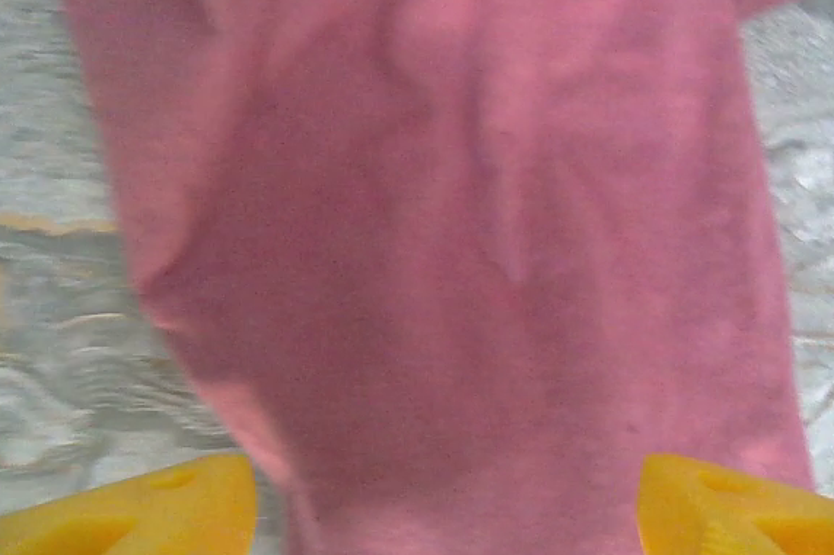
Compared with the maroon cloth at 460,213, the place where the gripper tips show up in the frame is lower.
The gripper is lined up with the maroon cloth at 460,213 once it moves 0.2 inches to the right and 0.7 inches up.
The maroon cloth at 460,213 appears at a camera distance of 6.3 inches.
